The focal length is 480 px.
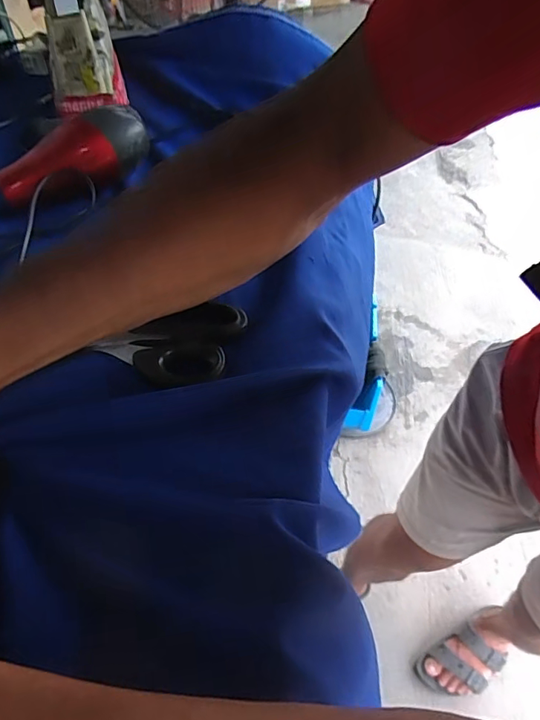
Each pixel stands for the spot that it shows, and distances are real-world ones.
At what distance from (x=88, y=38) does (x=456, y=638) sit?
1.202 m

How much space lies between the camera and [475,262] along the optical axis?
1893 mm

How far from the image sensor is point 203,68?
59.6 centimetres

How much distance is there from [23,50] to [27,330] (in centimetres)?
67.0

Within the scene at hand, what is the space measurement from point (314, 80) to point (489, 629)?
1.089m

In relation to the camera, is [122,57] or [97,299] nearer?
[97,299]

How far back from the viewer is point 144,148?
0.457 metres

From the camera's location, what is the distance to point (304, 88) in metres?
0.271

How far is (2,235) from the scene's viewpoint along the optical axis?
407mm

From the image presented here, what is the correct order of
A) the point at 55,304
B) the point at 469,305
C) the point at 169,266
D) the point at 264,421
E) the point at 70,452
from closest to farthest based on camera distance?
the point at 55,304 < the point at 169,266 < the point at 70,452 < the point at 264,421 < the point at 469,305

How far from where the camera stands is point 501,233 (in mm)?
2087

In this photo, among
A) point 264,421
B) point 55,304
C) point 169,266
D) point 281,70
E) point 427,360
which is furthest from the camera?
point 427,360

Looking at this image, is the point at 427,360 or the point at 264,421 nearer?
the point at 264,421

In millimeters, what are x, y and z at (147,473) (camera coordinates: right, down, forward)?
(-74, 68, 270)

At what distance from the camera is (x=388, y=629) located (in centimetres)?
105.9

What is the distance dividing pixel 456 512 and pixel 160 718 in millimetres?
576

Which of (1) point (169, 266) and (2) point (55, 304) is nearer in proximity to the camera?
(2) point (55, 304)

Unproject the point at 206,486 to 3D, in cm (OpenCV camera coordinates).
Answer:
(-3.8, 7.4, 26.8)

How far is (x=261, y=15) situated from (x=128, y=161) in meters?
0.310

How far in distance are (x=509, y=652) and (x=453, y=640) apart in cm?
11.4

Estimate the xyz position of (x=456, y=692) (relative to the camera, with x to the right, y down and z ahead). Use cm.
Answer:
(37.6, 69.1, 99.0)

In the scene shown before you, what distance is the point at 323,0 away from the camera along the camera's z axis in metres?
2.153

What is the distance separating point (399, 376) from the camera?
4.998 ft
